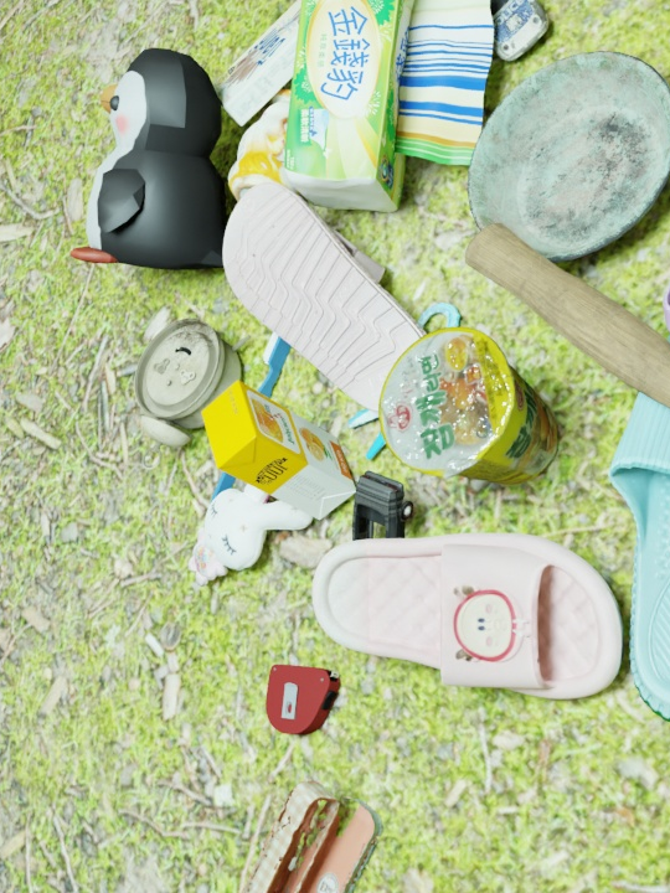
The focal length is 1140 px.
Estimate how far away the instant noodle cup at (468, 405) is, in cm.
77.1
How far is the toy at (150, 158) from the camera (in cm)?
99.2
